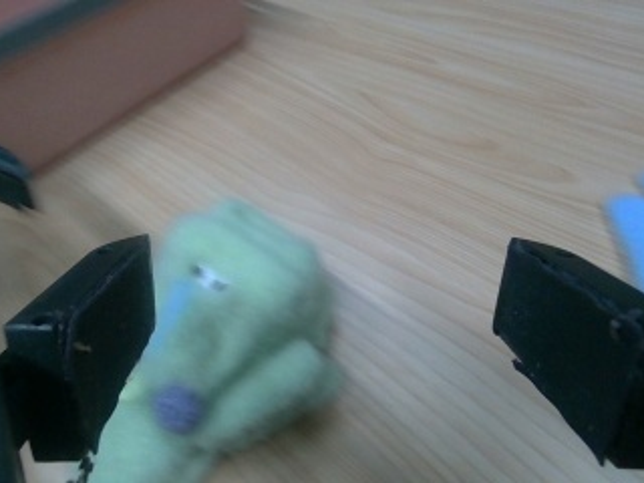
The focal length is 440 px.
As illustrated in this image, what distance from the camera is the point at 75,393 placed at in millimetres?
61

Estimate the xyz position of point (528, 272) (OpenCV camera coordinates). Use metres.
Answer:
(0.038, 0.006, 0.086)

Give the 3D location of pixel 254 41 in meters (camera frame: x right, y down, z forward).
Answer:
(-0.057, -0.167, 0.360)

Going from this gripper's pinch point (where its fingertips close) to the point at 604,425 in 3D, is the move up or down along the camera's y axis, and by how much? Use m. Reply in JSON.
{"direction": "down", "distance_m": 0.022}

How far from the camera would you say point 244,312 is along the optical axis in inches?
5.93

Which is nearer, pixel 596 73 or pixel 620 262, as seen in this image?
pixel 620 262

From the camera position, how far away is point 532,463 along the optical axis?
15.8cm

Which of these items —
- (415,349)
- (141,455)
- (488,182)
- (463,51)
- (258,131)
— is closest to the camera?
(141,455)

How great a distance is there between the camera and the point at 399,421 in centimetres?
16.9

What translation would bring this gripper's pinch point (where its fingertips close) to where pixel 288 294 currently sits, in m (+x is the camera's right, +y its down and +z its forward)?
(-0.010, 0.013, 0.043)

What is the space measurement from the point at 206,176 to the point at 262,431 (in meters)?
0.159

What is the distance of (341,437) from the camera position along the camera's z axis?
167 millimetres

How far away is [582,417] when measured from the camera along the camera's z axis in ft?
0.247

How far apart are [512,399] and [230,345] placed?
10.8 cm

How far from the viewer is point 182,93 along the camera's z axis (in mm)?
322

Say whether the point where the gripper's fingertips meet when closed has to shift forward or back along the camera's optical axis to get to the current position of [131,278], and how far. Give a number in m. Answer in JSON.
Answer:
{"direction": "back", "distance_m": 0.034}

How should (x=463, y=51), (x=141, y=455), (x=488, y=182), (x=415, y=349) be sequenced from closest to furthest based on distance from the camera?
(x=141, y=455), (x=415, y=349), (x=488, y=182), (x=463, y=51)

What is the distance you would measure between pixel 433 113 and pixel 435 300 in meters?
0.136

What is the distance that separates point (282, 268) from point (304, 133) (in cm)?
14.4

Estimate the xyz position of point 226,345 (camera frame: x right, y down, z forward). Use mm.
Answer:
(-33, 36, 148)

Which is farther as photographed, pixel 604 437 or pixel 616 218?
pixel 616 218

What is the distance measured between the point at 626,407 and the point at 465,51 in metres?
0.307

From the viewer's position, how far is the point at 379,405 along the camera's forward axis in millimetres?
173

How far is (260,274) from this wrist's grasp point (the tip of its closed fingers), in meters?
0.048

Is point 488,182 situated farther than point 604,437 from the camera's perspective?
Yes

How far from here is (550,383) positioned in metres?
0.082

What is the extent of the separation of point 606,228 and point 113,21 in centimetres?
29.7
